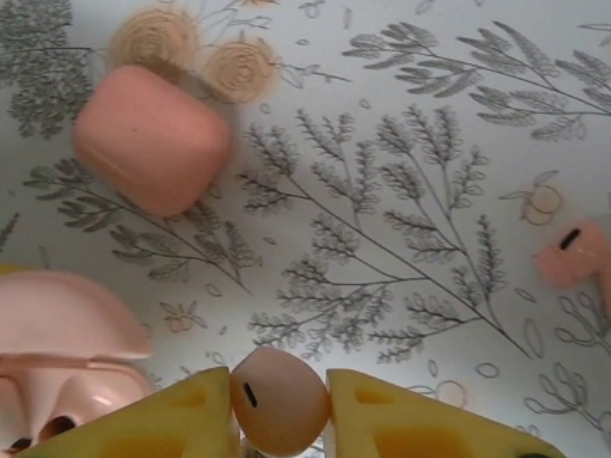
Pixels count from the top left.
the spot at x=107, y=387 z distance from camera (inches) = 5
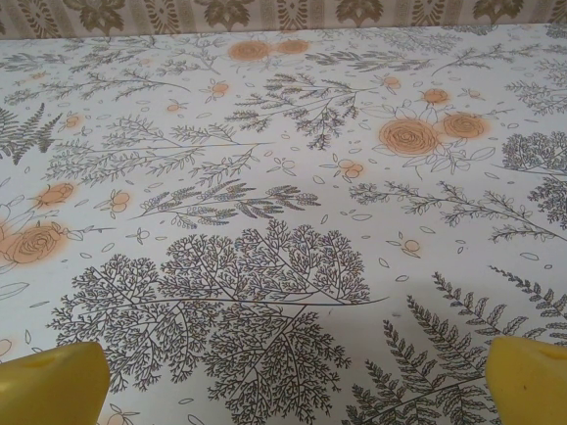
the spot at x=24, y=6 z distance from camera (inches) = 17
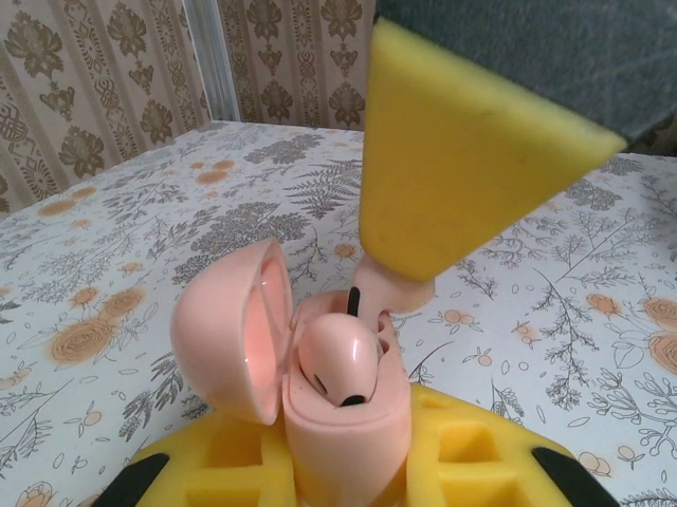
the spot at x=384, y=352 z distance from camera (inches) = 3
